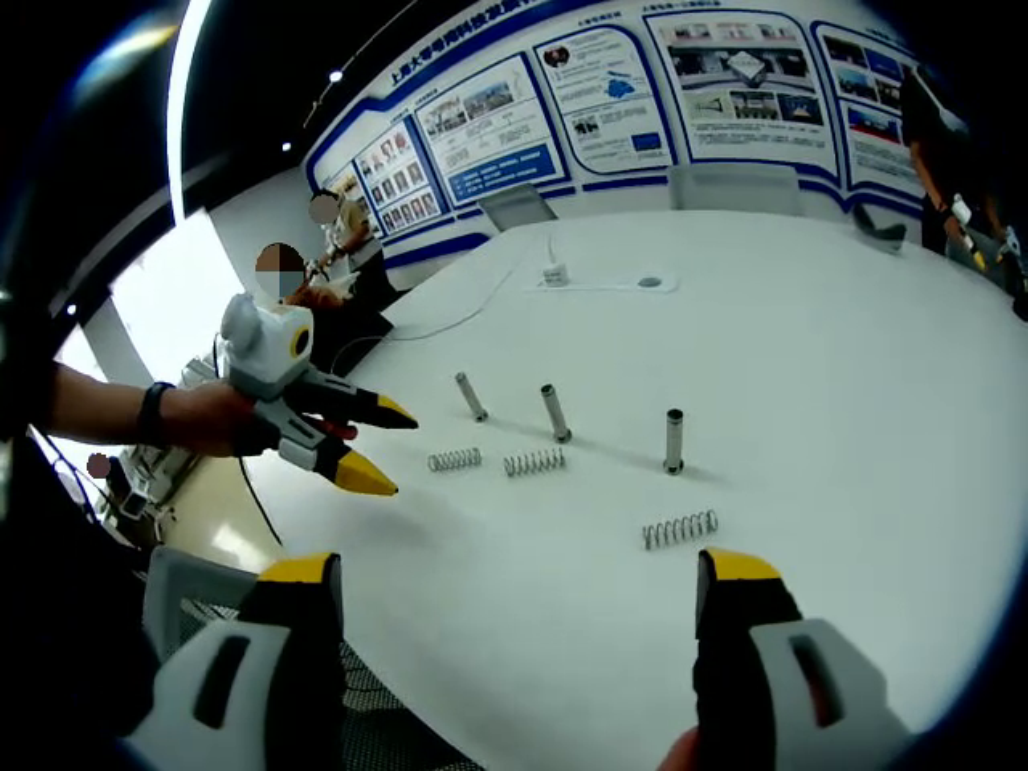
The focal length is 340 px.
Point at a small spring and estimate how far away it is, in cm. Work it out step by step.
Position in the image: (537, 461)
Edges: (504, 468), (562, 456)
Size in pixels = sqrt((562 - 504)^2 + (468 - 456)^2) = 59 px
Real size: about 5.2 cm
Distance = focal length * real size / size in pixels = 340 * 5.2 / 59 = 30.0 cm
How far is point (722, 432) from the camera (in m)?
0.249
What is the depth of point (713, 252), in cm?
53.1
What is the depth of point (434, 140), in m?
2.186
